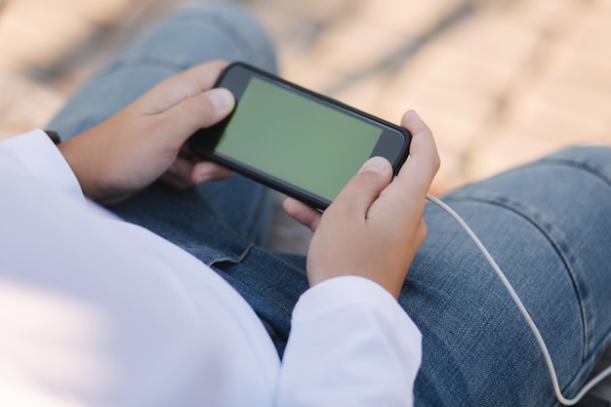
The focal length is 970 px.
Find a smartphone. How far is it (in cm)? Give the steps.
Position in the image: (295, 137)
Opposite edges: (195, 133), (404, 160)
Apparent size = √((404 - 195)² + (160 - 133)²) = 211 px
Actual size ≈ 13.4 cm
Distance from the camera = focal length × actual size / apparent size = 970 × 13.4 / 211 = 61.6 cm
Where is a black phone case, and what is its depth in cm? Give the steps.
Position in the image: (309, 198)
Opposite edges: (190, 138), (407, 153)
Apparent size = √((407 - 190)² + (153 - 138)²) = 218 px
Actual size ≈ 14.0 cm
Distance from the camera = focal length × actual size / apparent size = 970 × 14.0 / 218 = 62.3 cm
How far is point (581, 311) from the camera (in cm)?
58.9
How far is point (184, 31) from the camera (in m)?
0.755
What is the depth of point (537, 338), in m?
0.551
